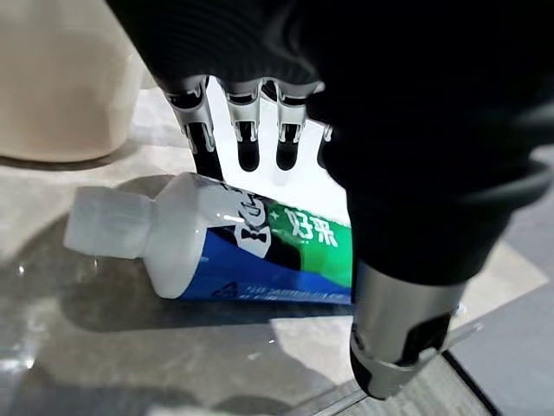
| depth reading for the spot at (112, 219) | 0.106 meters. |
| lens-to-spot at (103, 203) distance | 0.103 meters. |
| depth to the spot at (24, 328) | 0.107 meters. |
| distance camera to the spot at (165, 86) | 0.105 meters. |
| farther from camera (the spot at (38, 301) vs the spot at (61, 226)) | The spot at (61, 226). |
